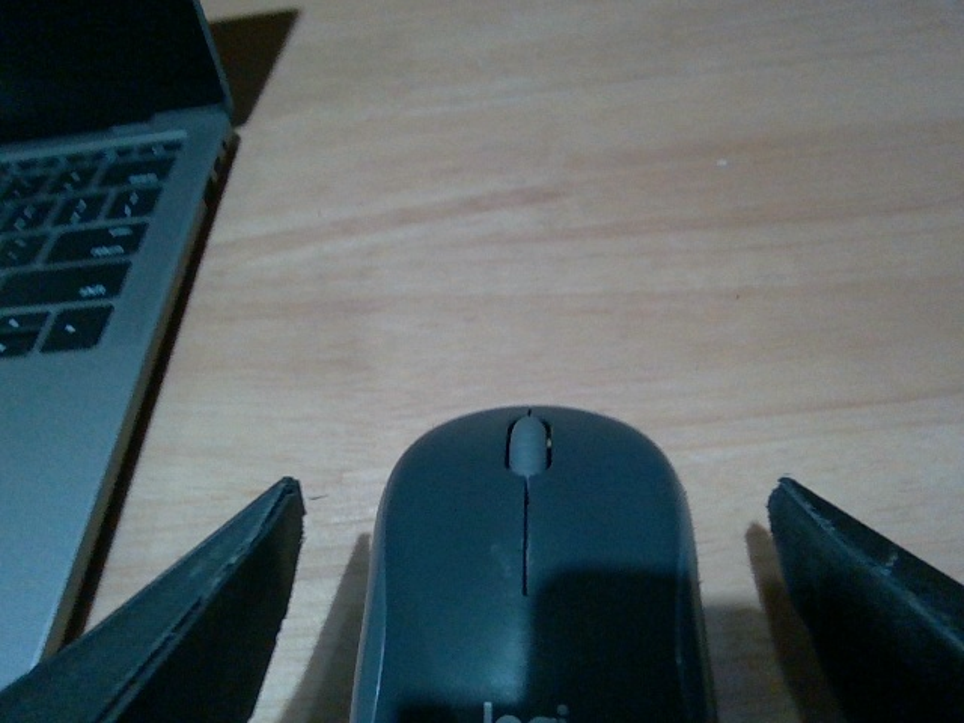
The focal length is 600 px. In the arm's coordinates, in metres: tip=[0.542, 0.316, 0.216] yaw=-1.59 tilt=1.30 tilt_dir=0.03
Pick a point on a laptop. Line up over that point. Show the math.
Laptop: pixel (83, 317)
Where the gripper would land: (529, 503)
Gap right in the image ~ -0.120 m
Gap up in the image ~ 0.070 m
Image right, in the arm's axes = (cos(yaw), sin(yaw)) = (cos(-1.59), sin(-1.59)) = (-0.019, -1.000)
Image up, in the arm's axes = (-sin(yaw), cos(yaw)) = (1.000, -0.019)
Move = gap right * image right + gap up * image up = -0.120 * (-0.019, -1.000) + 0.070 * (1.000, -0.019) = (0.072, 0.119) m
New position = tip + move = (0.542, 0.316) + (0.072, 0.119) = (0.614, 0.435) m
Distance to move = sqrt(0.072**2 + 0.119**2) = 0.139 m
Lined up already (within 0.02 m)? 0.139 >= 0.02, so no
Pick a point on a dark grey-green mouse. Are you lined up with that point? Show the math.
Dark grey-green mouse: pixel (527, 573)
Where the gripper would land: (529, 503)
Gap right in the image ~ 0.000 m
Gap up in the image ~ -0.015 m
Image right, in the arm's axes = (cos(yaw), sin(yaw)) = (cos(-1.59), sin(-1.59)) = (-0.019, -1.000)
Image up, in the arm's axes = (-sin(yaw), cos(yaw)) = (1.000, -0.019)
Move = gap right * image right + gap up * image up = 0.000 * (-0.019, -1.000) + (-0.015) * (1.000, -0.019) = (-0.015, 0.000) m
New position = tip + move = (0.542, 0.316) + (-0.015, 0.000) = (0.527, 0.316) m
Distance to move = sqrt((-0.015)**2 + 0.000**2) = 0.015 m
Lined up (within 0.02 m)? 0.015 < 0.02, so yes
